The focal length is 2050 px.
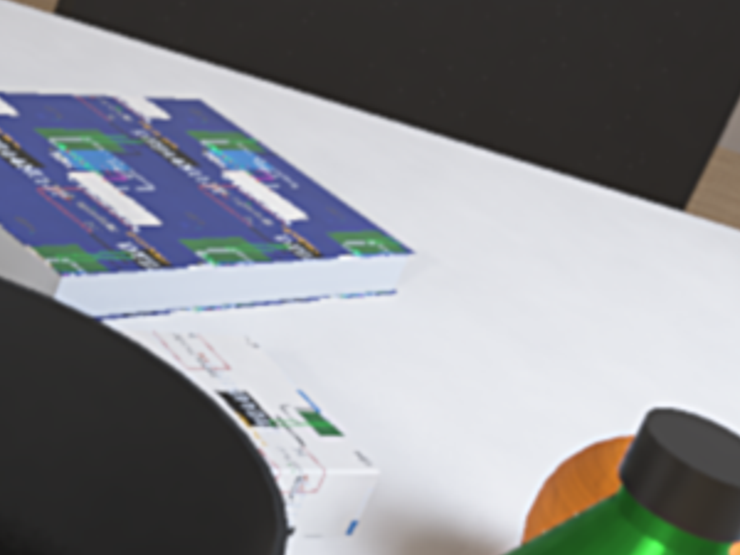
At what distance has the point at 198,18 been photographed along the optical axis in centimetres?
253.5

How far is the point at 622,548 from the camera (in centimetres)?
40.5

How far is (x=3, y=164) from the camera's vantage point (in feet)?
2.704

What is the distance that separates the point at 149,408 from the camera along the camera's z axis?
545 millimetres

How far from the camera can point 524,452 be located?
82.7cm

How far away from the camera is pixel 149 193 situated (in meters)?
0.858

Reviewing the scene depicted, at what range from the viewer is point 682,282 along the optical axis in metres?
1.118
